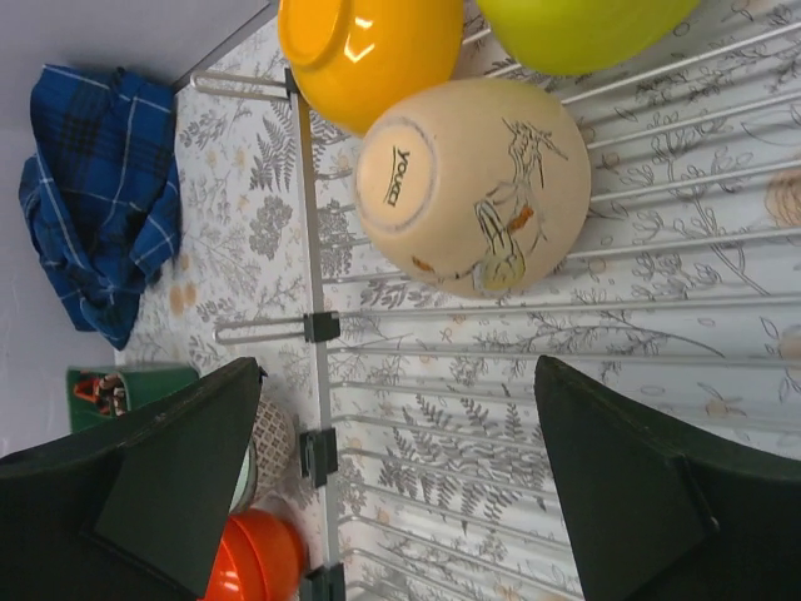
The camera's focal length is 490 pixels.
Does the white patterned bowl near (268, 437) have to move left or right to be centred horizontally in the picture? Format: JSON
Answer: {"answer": "right"}
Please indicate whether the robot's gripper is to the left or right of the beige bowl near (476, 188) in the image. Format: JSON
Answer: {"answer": "left"}
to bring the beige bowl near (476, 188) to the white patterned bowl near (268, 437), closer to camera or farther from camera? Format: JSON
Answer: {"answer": "farther"}
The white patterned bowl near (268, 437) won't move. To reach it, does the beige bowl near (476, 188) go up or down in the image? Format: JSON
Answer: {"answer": "down"}
